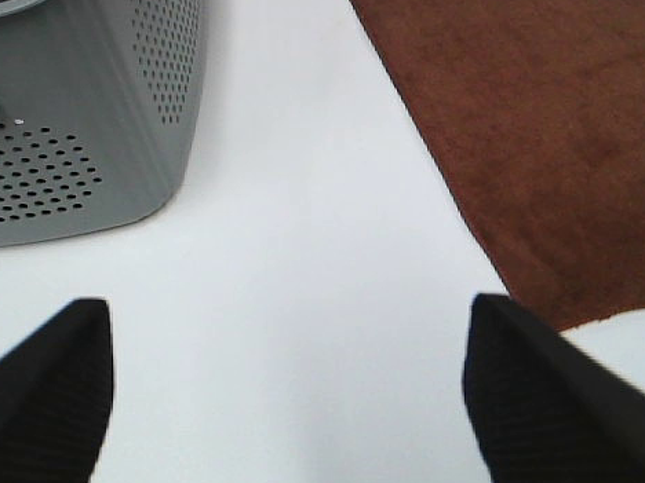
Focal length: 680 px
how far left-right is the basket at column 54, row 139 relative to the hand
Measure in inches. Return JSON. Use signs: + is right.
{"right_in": -4.9}
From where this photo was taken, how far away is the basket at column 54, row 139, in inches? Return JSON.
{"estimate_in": 14.9}
